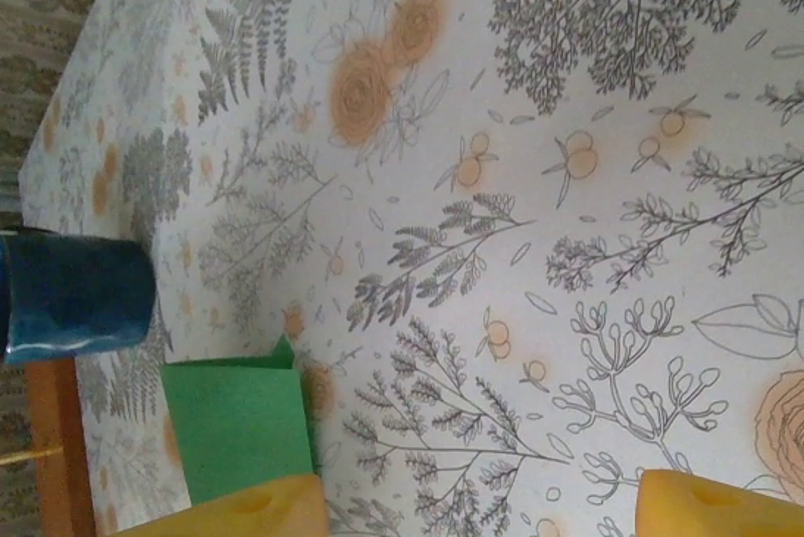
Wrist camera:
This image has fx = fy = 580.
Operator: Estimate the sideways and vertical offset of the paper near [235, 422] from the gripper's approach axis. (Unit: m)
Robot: Left: 0.125 metres, then down: 0.122 metres.
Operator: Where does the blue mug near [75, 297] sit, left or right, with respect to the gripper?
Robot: Left.
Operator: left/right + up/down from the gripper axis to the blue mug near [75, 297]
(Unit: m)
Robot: Left: 0.263 metres, then down: 0.096 metres.
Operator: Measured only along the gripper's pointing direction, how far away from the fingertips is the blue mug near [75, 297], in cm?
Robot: Approx. 26.8 centimetres.
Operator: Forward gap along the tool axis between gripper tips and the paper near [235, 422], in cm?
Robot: Approx. 17.2 centimetres.
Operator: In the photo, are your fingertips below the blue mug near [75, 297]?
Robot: Yes.
